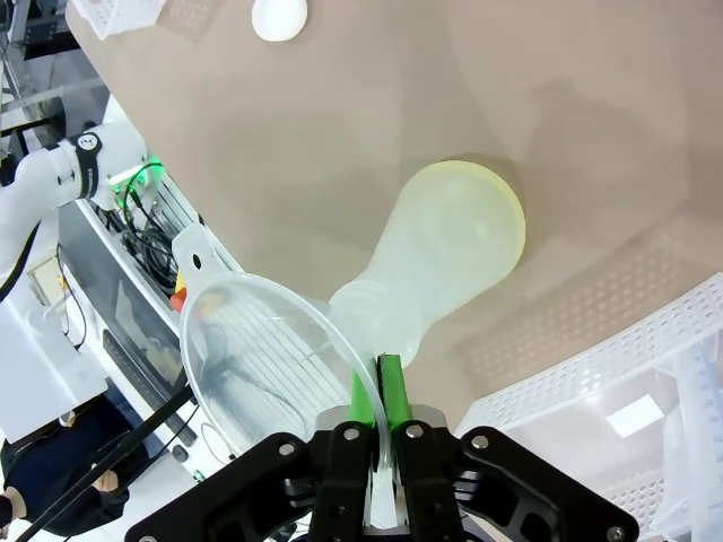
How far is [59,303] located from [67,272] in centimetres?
10.1

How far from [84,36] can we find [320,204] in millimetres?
510

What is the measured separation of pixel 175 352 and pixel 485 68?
83.3cm

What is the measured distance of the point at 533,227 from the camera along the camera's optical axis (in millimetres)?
294

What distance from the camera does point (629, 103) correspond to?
0.22m

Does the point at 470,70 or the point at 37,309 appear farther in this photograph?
the point at 37,309

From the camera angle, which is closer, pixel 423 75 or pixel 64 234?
pixel 423 75

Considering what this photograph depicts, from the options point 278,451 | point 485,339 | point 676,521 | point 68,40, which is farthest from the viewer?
point 68,40

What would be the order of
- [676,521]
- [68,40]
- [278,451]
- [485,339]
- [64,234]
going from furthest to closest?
[68,40] → [64,234] → [485,339] → [676,521] → [278,451]

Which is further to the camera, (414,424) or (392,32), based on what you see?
(392,32)

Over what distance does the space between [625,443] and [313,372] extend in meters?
0.35

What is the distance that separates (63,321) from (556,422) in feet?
4.25

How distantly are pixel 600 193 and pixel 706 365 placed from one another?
15.4cm

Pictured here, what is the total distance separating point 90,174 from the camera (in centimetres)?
58.6

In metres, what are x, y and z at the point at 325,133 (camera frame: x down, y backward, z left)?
(-0.126, -0.343, 0.033)

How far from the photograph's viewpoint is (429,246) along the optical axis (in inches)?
12.12

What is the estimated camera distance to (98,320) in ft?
3.42

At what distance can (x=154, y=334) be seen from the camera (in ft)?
2.81

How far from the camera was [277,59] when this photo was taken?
1.087 ft

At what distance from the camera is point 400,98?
0.981 ft

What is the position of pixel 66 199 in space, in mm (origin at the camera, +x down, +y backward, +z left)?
(-136, -571, 516)

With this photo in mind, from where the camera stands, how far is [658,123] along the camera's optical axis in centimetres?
21.4

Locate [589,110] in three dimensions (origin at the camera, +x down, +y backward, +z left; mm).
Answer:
(-115, -236, -155)
